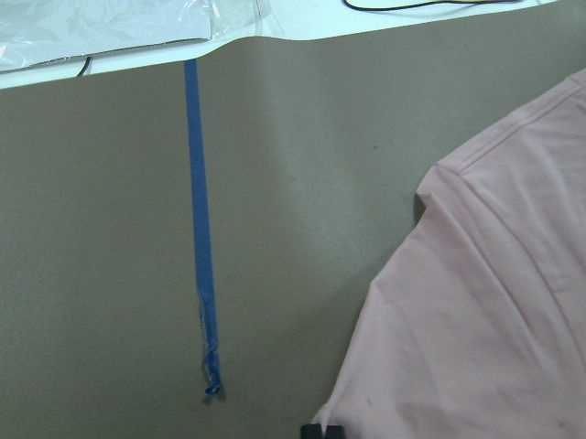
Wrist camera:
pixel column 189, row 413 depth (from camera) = 0.213 m.
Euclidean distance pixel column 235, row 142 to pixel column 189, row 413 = 0.174 m.
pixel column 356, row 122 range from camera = 0.302 m.
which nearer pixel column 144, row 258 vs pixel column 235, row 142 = Pixel column 144, row 258.
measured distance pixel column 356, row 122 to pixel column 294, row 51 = 0.087 m.
